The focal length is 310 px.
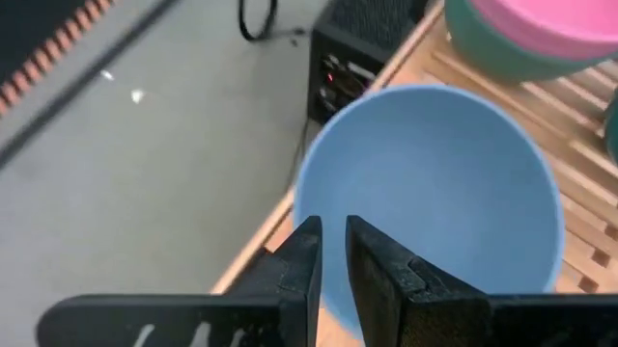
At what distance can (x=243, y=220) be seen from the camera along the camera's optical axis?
1227mm

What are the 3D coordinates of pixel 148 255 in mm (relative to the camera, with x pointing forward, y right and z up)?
(1181, -622, -302)

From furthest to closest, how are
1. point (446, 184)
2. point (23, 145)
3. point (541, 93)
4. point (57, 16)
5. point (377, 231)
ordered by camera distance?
point (57, 16), point (23, 145), point (541, 93), point (446, 184), point (377, 231)

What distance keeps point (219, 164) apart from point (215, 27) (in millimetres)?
676

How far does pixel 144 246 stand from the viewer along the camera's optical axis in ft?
3.905

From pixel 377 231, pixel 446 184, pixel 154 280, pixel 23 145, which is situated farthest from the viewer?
pixel 23 145

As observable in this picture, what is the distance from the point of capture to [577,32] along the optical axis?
0.199 meters

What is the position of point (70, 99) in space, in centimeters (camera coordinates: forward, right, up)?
(133.8, -104.2, 33.4)

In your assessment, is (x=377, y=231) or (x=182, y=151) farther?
(x=182, y=151)

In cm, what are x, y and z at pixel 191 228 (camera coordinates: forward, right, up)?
(121.2, -46.6, -20.3)

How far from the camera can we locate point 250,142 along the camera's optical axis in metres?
1.306

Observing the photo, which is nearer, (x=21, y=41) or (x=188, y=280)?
(x=188, y=280)

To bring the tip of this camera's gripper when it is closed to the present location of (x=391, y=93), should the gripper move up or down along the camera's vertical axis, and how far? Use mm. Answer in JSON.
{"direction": "up", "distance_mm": 66}

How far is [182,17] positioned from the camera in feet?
4.807

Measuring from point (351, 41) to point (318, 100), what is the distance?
13.90 inches

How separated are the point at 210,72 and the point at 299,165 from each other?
59.1 cm

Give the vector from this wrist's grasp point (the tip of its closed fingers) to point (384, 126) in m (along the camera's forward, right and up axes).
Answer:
(0.089, 0.036, 0.051)

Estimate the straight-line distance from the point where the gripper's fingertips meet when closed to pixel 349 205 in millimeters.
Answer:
104

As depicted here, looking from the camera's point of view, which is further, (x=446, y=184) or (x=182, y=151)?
(x=182, y=151)

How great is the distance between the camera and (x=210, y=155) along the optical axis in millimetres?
1289

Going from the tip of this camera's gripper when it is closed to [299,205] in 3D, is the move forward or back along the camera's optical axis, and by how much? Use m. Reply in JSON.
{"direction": "forward", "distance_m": 0.063}

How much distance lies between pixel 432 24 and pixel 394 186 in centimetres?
19.1

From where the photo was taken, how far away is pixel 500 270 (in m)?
0.191

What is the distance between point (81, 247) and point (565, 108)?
147.0cm

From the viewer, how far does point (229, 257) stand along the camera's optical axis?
3.907 ft

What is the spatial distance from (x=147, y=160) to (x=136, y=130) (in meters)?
0.146

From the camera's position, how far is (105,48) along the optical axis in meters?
1.411
